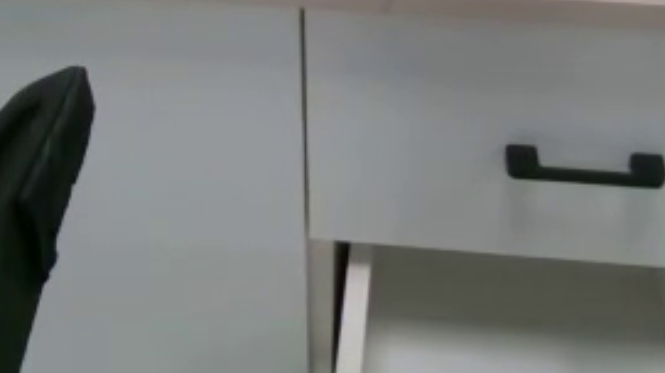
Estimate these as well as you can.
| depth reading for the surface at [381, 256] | 31.9 inches |
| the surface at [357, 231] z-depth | 23.5 inches |
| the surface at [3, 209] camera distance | 3.8 inches |
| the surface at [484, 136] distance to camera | 20.5 inches |
